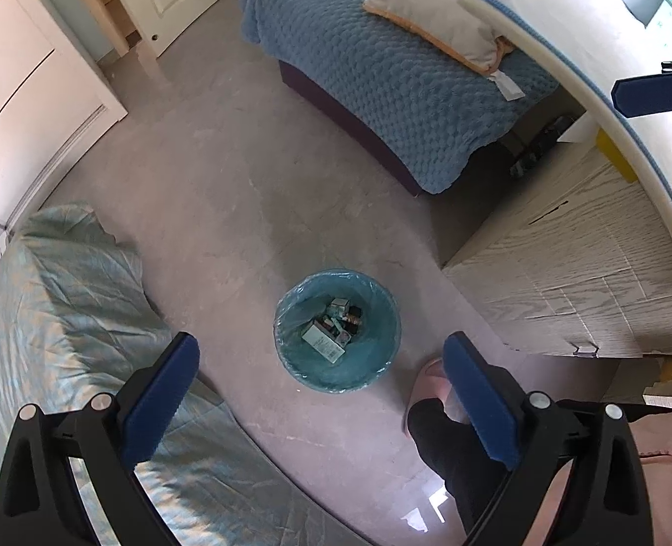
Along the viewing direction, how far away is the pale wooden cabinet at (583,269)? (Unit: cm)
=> Approximately 34.1 centimeters
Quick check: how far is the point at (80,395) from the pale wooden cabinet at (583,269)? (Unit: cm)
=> Approximately 80.9 centimeters
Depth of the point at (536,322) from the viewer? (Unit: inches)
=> Approximately 22.1 inches
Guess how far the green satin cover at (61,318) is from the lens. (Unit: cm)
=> Approximately 38.8 centimeters
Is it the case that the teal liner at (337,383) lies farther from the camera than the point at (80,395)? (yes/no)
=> Yes
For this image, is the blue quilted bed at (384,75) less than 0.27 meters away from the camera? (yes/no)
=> No
